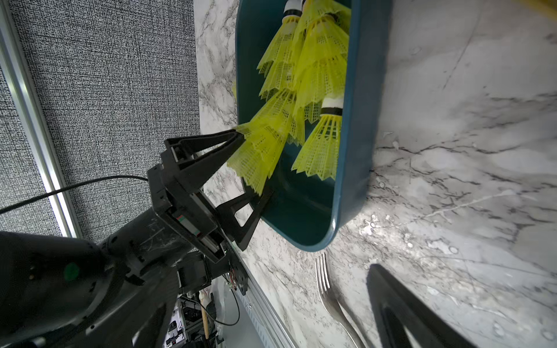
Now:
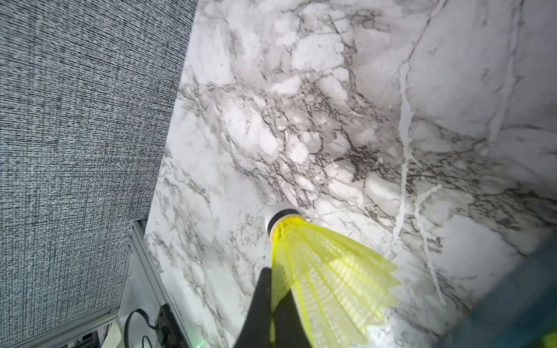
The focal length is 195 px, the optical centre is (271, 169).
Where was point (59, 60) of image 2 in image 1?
[142, 101]
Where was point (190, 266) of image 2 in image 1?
[222, 196]
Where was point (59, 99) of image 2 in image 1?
[147, 122]
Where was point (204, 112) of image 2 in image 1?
[209, 102]
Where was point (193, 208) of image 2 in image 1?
hidden
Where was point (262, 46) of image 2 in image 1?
[219, 52]
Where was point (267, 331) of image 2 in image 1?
on the gripper
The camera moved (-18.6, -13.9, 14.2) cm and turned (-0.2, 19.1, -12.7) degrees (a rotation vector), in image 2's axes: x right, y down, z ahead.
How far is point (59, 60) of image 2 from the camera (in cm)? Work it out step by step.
Match in image 1: (142, 101)
Lens distortion: small, but non-square pixels can throw off triangulation
Depth ≈ 30.4 cm
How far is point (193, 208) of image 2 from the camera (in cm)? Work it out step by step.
Match in image 1: hidden, so can't triangulate
Depth ≈ 33.5 cm
